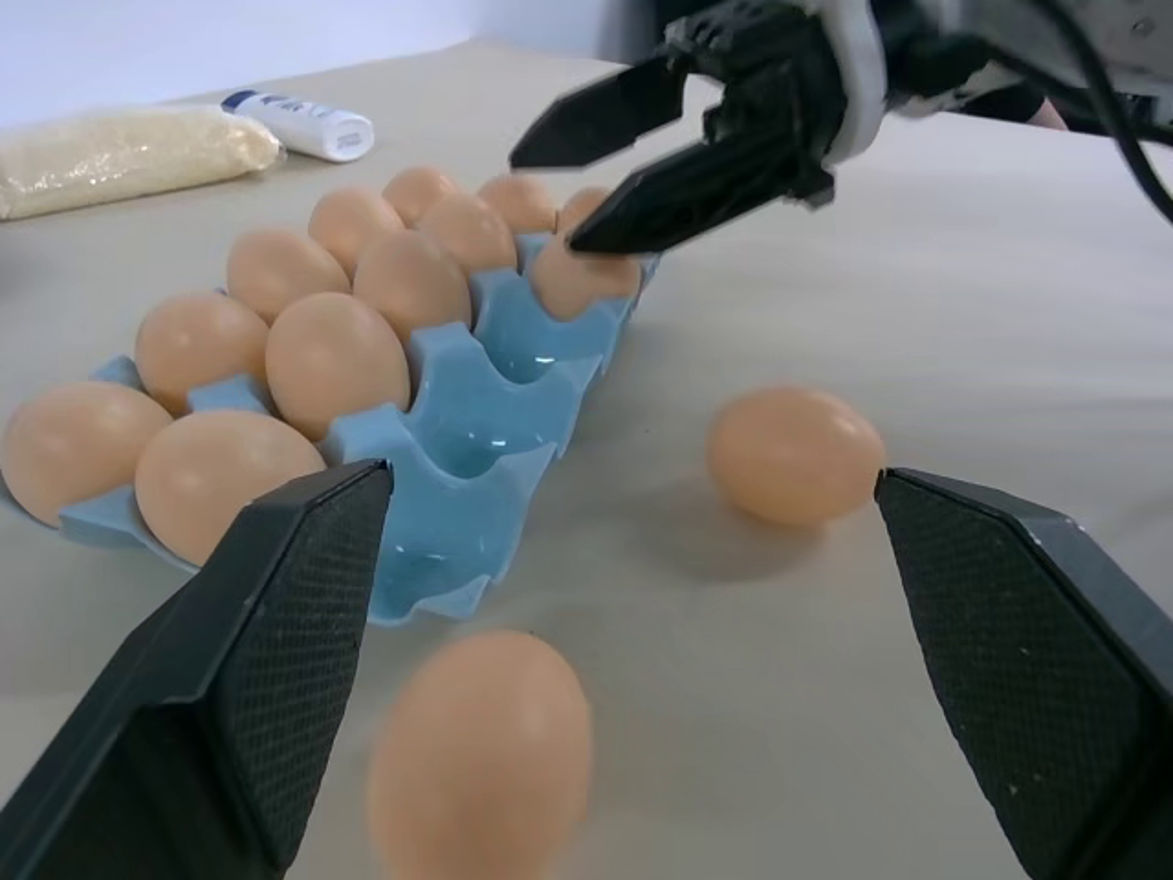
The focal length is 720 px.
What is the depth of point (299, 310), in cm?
20.5
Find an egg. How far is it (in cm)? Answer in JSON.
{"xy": [479, 789], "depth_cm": 11.4}
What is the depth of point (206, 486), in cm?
15.8
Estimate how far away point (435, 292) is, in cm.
23.7
